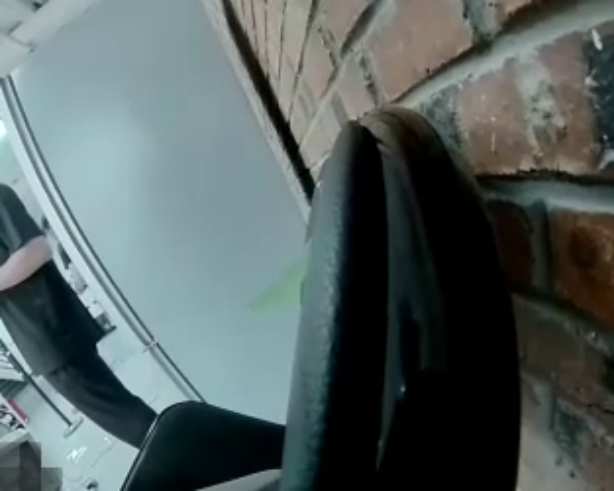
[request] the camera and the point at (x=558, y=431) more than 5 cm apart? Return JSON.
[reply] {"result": true}
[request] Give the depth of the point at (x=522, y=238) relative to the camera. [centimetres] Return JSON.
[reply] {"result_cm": 12.0}
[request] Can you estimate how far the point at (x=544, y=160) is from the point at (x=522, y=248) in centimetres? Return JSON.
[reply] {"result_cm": 4.8}
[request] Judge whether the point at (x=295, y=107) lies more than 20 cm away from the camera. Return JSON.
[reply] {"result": true}
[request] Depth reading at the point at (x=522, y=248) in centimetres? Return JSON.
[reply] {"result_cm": 12.2}
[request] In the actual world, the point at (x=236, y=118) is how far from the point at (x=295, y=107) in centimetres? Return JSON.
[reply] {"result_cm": 18.1}
